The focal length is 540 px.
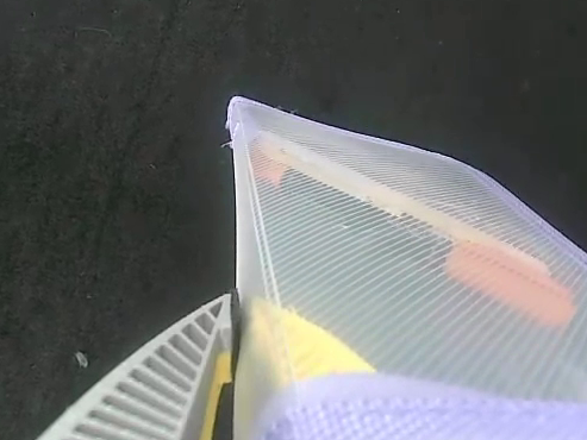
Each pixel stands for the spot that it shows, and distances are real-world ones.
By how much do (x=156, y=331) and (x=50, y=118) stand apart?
0.362 ft

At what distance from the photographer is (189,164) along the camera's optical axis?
0.852ft

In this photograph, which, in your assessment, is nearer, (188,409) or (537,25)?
(188,409)

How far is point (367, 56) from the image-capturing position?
0.271 metres

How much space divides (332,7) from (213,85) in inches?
2.77

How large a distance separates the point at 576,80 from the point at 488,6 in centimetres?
6.2

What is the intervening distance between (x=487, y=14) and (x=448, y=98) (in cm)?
4.7

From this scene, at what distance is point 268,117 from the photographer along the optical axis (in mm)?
255

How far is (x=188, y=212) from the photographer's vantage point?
0.853ft

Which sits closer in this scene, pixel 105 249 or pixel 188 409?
pixel 188 409

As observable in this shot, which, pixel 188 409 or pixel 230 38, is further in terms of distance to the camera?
pixel 230 38

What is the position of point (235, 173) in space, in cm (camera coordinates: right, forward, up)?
(-2.6, 24.0, 2.1)

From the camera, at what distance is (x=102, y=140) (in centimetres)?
25.4

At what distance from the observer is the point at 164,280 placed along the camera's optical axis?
0.850ft

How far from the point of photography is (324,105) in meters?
0.269

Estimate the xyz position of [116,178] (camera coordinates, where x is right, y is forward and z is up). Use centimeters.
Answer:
(-8.3, 25.5, 1.9)

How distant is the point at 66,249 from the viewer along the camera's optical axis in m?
0.253

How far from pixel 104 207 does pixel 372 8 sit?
163 millimetres

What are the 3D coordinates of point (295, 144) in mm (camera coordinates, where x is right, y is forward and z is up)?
(1, 244, 34)

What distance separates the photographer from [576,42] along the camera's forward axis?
11.22 inches

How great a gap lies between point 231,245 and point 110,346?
0.074m
